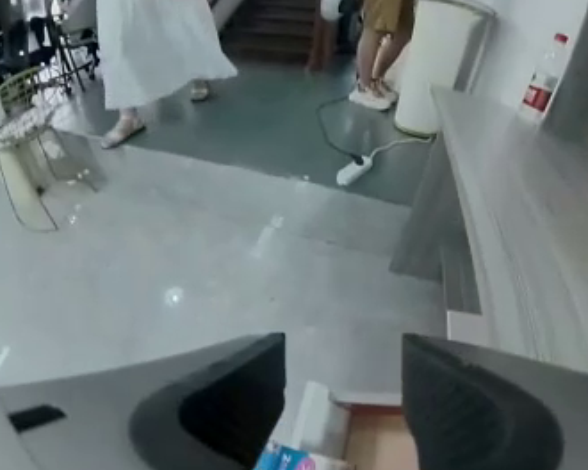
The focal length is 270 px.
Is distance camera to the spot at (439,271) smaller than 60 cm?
nope
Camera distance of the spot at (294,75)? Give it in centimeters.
207.4 cm
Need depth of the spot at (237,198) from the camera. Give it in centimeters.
115.7 cm
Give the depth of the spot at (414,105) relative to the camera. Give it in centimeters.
123.1 cm
